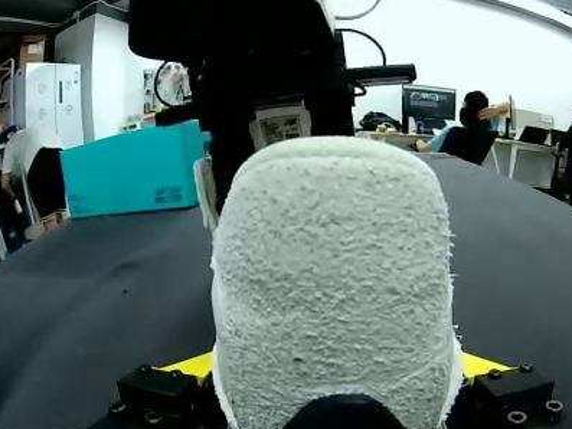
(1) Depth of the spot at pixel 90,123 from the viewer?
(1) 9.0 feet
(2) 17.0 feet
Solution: (1)
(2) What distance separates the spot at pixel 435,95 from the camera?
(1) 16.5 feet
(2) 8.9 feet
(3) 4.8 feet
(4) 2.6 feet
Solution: (2)
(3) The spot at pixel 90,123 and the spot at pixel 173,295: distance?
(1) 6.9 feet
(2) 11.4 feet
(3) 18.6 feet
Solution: (2)
